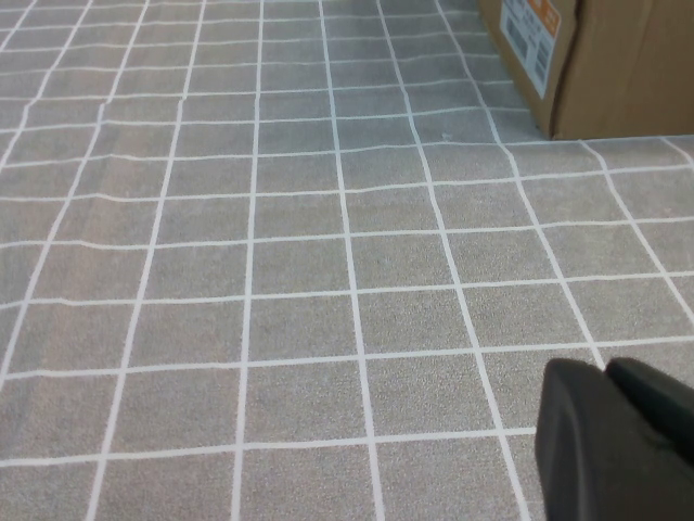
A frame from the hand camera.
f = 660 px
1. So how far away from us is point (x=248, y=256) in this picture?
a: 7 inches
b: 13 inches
b
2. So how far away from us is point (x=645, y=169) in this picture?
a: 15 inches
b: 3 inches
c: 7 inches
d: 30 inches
a
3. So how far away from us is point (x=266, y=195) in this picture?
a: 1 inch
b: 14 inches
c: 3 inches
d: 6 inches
b
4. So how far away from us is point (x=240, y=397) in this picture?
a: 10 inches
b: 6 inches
a
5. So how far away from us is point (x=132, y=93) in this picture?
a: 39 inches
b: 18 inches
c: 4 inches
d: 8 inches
b
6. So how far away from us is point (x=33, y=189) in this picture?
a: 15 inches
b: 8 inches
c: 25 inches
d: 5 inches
a
